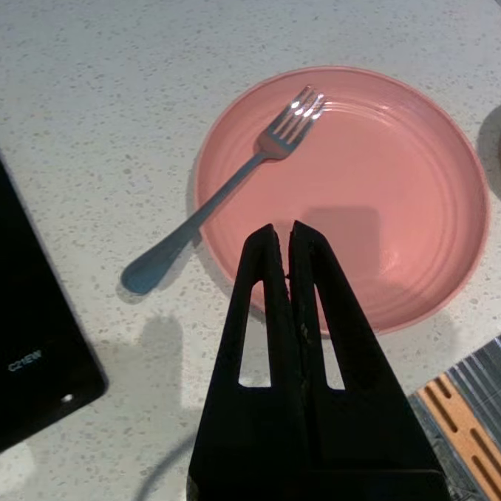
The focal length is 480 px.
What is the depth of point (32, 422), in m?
0.29
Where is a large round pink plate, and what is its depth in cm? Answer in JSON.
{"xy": [380, 182], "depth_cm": 34.2}
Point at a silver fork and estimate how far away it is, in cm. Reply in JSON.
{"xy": [281, 137], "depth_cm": 34.7}
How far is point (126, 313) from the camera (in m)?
0.32
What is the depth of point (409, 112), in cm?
34.7
